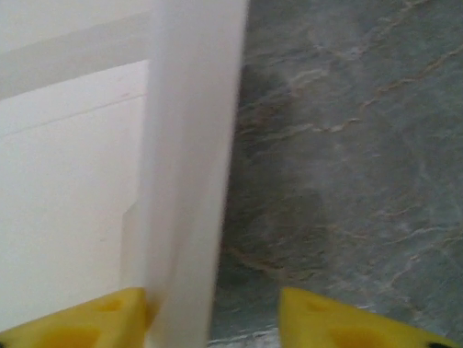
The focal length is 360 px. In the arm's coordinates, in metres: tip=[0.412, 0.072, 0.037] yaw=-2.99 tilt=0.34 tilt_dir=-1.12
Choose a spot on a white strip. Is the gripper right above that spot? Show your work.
White strip: pixel (260, 345)
Going straight down, the gripper lands at: (221, 274)
Offset right in the picture ≈ 0.012 m
Offset up in the picture ≈ -0.024 m
Picture right, in the arm's axes = (cos(yaw), sin(yaw)) = (cos(-2.99), sin(-2.99)) = (-0.989, -0.151)
Picture up, in the arm's axes = (-sin(yaw), cos(yaw)) = (0.151, -0.989)
Move = offset right · picture right + offset up · picture up = 0.012 · (-0.989, -0.151) + (-0.024) · (0.151, -0.989) = (-0.015, 0.022) m
Goal = tip + move = (0.412, 0.072) + (-0.015, 0.022) = (0.397, 0.094) m
Distance to move = √((-0.015)² + 0.022²) = 0.027 m
Lined up (within 0.02 m)? 0.027 ≥ 0.02, so no
